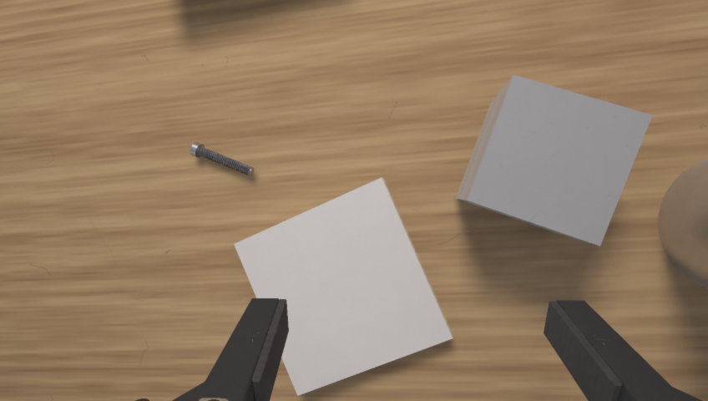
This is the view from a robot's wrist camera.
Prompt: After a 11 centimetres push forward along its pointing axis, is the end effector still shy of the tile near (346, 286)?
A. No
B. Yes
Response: A. No

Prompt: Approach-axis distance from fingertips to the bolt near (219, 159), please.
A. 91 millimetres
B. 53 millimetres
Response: A. 91 millimetres

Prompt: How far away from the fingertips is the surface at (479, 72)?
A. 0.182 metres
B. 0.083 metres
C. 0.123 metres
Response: C. 0.123 metres

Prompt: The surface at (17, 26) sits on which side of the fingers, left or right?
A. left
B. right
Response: A. left

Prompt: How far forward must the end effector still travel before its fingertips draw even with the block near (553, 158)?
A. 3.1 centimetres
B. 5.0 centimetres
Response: A. 3.1 centimetres

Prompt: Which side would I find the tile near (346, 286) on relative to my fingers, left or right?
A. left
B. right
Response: A. left

